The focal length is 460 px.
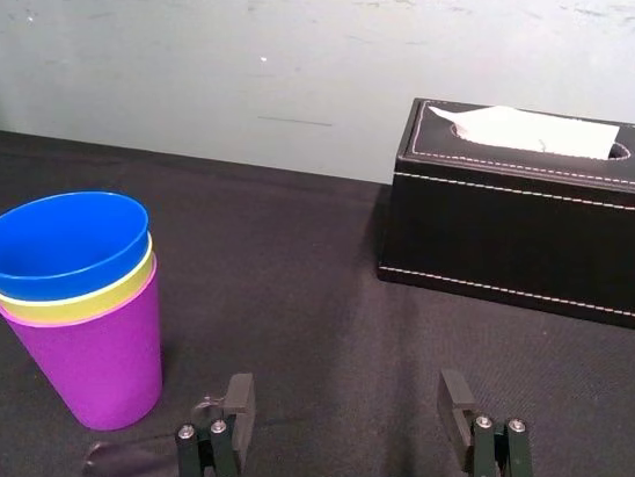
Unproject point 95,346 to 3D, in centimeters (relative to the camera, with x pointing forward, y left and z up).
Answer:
(18.0, 8.8, -4.3)

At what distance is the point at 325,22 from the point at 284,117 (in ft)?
0.509

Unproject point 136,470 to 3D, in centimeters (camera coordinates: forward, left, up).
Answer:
(20.7, 8.3, -10.6)

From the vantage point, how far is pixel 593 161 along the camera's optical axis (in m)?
0.280

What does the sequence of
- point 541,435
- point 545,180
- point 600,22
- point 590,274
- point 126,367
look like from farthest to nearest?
point 600,22 > point 590,274 > point 545,180 > point 541,435 > point 126,367

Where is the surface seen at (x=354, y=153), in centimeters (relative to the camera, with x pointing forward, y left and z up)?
(72.5, -5.8, 13.4)

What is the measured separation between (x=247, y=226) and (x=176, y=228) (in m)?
0.058

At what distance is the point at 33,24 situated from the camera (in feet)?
2.447

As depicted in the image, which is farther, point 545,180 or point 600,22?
point 600,22

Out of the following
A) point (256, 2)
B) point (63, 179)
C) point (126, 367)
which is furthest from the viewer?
point (256, 2)

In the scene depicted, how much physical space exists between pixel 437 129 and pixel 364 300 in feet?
0.418

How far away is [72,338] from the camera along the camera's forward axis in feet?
0.568

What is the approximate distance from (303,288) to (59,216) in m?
0.161

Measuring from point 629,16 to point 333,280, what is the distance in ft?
1.678

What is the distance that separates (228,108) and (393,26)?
0.938ft

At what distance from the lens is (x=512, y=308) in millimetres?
310

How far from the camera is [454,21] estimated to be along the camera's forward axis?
58.8 centimetres

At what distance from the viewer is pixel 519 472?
0.138m

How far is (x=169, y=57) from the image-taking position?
0.716 meters

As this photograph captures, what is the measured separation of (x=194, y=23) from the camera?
678mm

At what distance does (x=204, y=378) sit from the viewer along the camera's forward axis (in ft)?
0.826

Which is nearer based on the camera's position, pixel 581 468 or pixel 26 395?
pixel 581 468

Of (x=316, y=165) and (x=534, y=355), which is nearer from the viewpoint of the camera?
(x=534, y=355)
